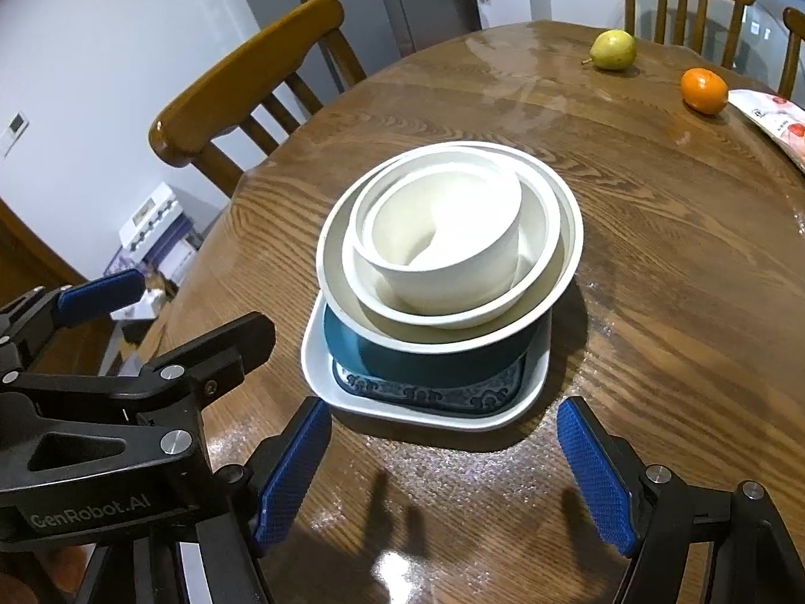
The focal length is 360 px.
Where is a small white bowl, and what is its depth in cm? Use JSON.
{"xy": [440, 235], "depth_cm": 20.7}
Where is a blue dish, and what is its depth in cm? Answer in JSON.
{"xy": [365, 359], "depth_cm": 21.0}
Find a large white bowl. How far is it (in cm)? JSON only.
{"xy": [411, 338], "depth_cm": 16.6}
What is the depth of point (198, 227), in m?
1.460
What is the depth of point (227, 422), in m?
0.226
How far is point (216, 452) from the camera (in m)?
0.216
